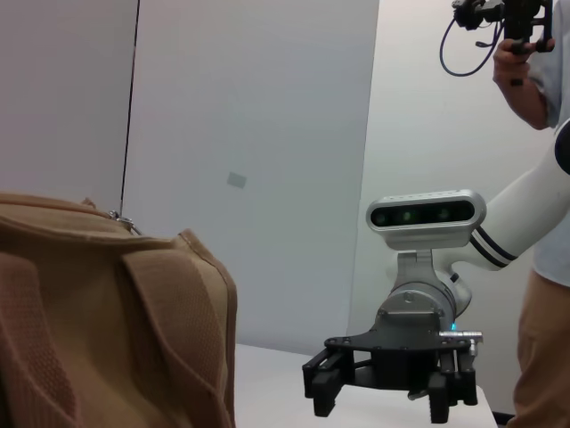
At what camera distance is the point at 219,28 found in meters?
0.882

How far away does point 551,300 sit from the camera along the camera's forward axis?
1.118m

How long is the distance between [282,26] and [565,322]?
804 mm

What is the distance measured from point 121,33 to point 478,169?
4.816 ft

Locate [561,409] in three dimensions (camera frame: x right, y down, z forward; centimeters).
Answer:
(59.8, 41.0, 115.7)

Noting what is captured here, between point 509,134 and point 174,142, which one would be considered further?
point 509,134

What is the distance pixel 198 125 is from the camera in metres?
0.905

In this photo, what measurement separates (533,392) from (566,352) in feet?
0.446

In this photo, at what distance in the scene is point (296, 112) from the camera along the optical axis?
0.888 meters

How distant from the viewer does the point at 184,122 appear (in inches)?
35.65

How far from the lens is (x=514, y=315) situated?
7.161ft

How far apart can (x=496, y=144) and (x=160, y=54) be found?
1.429 meters

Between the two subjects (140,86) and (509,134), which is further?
(509,134)

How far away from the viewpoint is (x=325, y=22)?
867mm

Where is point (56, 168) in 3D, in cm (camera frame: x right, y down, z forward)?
(-30.4, -6.5, 74.7)

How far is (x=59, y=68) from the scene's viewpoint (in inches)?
28.80

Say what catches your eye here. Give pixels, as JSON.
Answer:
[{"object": "person", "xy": [539, 80]}, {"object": "bag", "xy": [117, 331]}]
